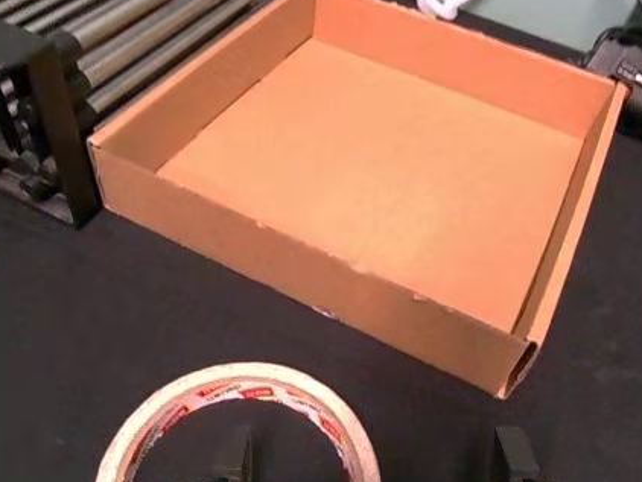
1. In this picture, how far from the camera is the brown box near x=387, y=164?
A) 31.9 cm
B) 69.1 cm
A
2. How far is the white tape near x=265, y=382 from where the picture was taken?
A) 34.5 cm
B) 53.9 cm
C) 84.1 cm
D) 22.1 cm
D
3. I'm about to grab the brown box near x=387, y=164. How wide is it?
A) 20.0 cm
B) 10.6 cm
A
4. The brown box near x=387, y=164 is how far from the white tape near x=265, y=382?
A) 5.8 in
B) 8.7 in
A
